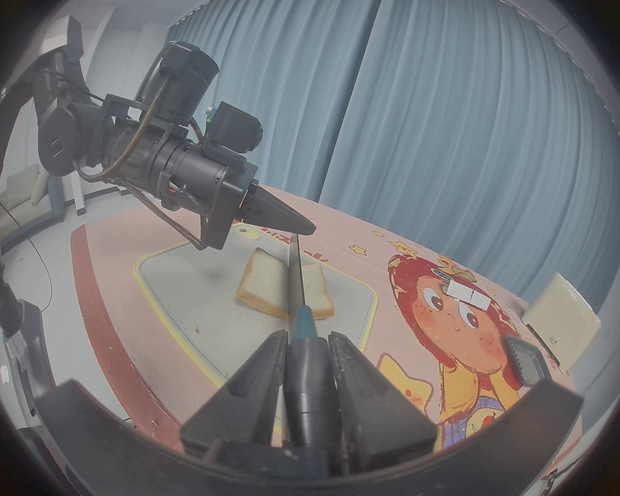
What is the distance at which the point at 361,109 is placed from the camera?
2.525ft

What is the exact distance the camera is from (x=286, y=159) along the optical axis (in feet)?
3.47

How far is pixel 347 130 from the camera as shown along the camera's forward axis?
2.713 ft

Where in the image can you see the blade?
(295, 271)

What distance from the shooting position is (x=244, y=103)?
3.400 feet

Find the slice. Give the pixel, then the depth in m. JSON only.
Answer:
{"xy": [273, 291], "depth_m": 0.161}

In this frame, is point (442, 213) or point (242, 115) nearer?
point (242, 115)

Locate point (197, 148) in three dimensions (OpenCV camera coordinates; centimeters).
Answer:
(-8.9, -7.8, 10.8)

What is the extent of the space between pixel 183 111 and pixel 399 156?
3.411 feet

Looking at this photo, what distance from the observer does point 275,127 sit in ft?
3.33

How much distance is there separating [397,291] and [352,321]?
114 mm

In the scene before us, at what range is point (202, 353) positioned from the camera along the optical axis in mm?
106

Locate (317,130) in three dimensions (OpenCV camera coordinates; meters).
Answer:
(0.043, -0.700, 0.900)

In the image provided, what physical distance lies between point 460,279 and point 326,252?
0.37m

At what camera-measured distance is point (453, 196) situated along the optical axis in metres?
0.76

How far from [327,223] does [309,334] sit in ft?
1.18

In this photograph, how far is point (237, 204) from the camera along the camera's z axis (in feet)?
0.33

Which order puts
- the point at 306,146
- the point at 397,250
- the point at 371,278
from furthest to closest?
the point at 306,146 > the point at 397,250 > the point at 371,278

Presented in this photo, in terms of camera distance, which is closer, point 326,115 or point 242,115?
point 242,115
